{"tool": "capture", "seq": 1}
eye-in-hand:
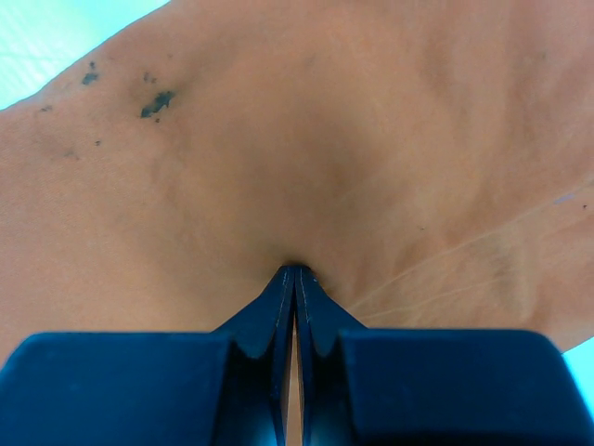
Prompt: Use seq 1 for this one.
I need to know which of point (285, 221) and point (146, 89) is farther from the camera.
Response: point (285, 221)

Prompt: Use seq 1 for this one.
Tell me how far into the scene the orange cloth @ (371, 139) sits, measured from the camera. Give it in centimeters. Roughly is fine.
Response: 13

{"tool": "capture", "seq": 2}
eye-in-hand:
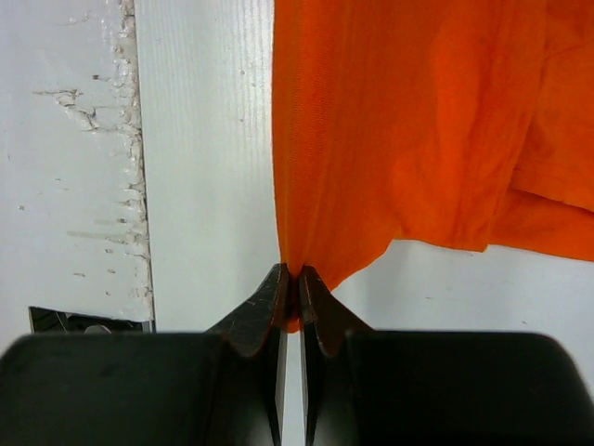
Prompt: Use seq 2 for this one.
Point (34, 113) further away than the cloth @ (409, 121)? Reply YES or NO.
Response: YES

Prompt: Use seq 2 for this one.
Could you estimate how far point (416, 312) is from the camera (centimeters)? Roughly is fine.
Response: 27

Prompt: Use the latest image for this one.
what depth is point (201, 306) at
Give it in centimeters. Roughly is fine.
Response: 30

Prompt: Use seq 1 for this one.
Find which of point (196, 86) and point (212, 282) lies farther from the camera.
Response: point (212, 282)

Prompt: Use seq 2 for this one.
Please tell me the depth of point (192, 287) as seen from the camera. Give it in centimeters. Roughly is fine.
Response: 30

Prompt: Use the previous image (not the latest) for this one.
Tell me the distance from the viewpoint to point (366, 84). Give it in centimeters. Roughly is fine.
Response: 12

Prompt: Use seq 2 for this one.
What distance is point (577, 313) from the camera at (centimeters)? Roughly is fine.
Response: 25

